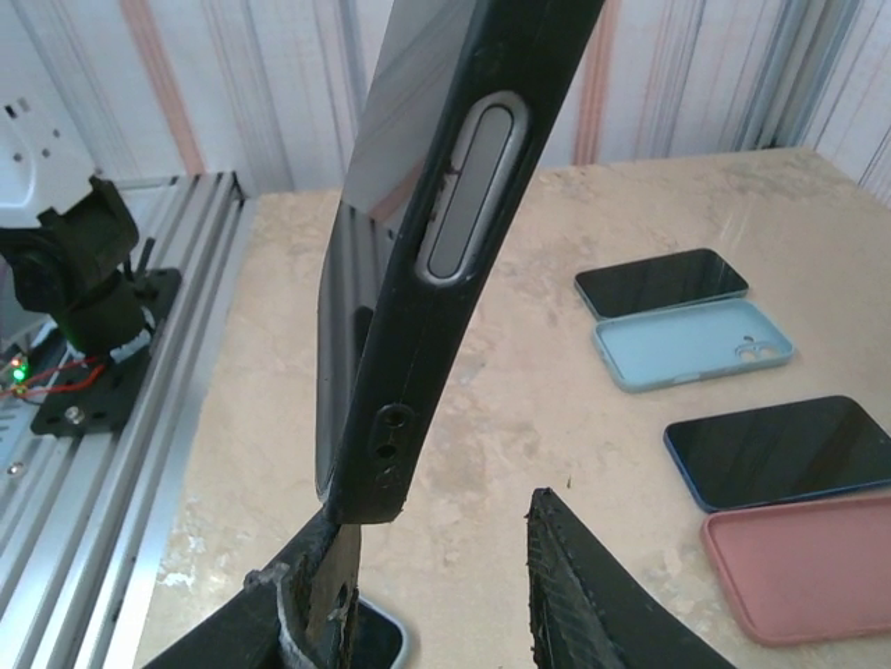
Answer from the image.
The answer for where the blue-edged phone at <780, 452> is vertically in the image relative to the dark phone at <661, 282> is down.
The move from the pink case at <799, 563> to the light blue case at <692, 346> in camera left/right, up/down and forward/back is 0.5 centimetres to the left, 12.6 centimetres up and 12.9 centimetres forward.
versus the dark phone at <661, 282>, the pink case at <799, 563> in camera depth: closer
